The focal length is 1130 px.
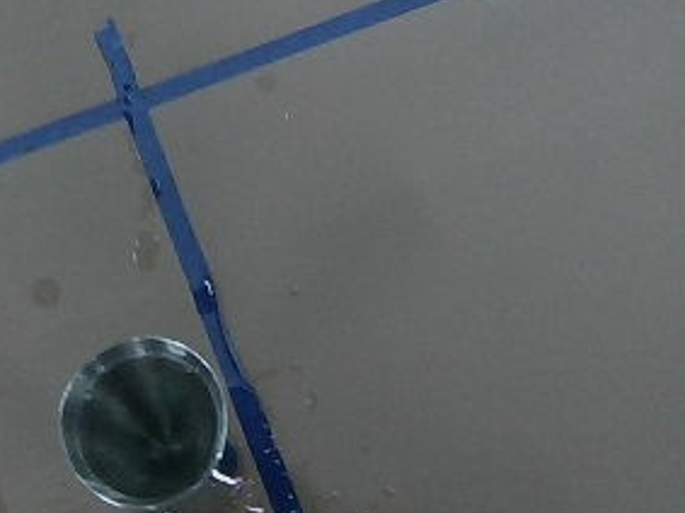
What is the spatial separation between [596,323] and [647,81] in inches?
4.25

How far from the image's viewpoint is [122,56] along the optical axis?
47.8cm

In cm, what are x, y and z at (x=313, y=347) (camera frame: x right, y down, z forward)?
(-1.2, 3.5, 44.2)

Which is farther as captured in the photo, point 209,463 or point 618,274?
point 618,274

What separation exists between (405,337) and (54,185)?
0.157m

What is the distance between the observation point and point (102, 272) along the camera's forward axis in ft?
1.474

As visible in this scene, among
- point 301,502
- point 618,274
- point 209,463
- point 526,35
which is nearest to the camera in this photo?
point 209,463

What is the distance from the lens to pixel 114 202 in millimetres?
458

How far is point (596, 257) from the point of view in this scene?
45.5 centimetres

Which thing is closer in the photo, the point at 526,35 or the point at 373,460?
the point at 373,460

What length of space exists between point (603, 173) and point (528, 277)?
0.055 meters

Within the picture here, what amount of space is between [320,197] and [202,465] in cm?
15.5

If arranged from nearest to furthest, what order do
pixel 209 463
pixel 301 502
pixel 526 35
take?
pixel 209 463 < pixel 301 502 < pixel 526 35

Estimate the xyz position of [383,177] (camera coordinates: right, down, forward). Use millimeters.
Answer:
(17, -32, 463)

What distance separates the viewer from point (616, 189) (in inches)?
18.24

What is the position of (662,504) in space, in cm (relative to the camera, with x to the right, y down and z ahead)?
(11.6, 9.0, 42.7)

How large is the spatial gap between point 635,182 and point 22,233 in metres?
0.250

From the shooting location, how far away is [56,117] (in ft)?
1.539

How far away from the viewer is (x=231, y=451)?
1.409ft

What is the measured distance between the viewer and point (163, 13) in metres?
0.484

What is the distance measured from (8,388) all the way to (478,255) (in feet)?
0.630

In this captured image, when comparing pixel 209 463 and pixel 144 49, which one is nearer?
pixel 209 463

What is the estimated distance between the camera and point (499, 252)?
45.5cm
